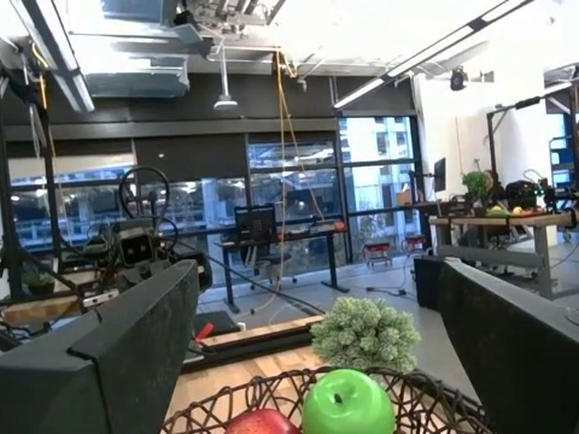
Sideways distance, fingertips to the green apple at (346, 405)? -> 37mm to the right.
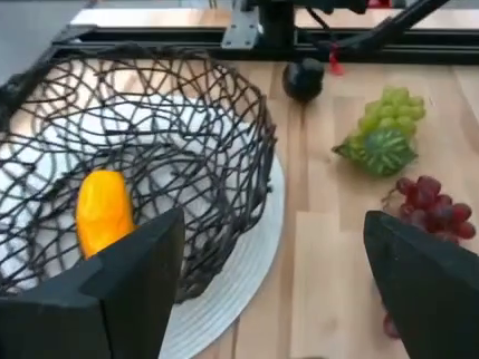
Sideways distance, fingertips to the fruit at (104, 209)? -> 127mm to the left.
